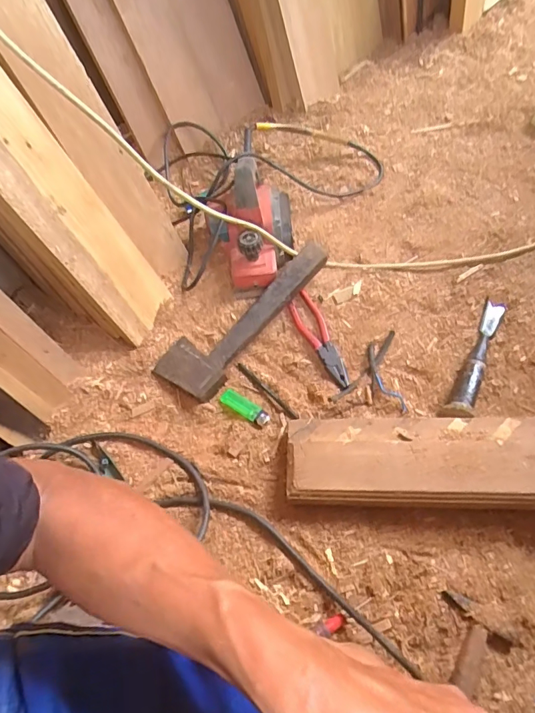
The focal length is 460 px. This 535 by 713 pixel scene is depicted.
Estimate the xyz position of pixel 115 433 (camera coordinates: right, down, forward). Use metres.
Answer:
(-0.234, 0.119, 0.713)

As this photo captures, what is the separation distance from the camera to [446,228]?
0.875 m

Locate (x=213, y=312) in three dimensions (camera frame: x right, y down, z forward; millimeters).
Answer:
(-94, -77, 811)

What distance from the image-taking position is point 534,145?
97.6 centimetres

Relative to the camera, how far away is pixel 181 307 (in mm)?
810

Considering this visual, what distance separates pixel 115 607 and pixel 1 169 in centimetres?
53.7

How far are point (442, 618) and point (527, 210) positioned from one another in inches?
28.73

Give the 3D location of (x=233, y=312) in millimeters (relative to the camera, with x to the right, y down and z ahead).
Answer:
(-59, -78, 813)

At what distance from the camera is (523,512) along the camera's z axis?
60.4 cm

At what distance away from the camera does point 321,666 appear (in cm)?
22.6

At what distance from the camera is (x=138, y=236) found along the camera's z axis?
2.564 ft

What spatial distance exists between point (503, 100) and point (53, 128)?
96.5 centimetres

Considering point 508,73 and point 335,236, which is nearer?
point 335,236

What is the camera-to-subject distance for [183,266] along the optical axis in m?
0.853

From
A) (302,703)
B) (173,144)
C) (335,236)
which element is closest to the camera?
(302,703)

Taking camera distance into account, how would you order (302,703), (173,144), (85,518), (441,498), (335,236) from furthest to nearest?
(173,144), (335,236), (441,498), (85,518), (302,703)

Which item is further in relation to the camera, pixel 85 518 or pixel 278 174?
pixel 278 174

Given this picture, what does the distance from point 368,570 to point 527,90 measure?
1114 mm

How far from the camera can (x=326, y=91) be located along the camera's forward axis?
124.3 centimetres

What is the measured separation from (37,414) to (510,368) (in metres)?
0.725

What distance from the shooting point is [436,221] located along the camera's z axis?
34.77 inches

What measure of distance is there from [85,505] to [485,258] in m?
0.761

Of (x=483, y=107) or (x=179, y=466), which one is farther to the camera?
(x=483, y=107)
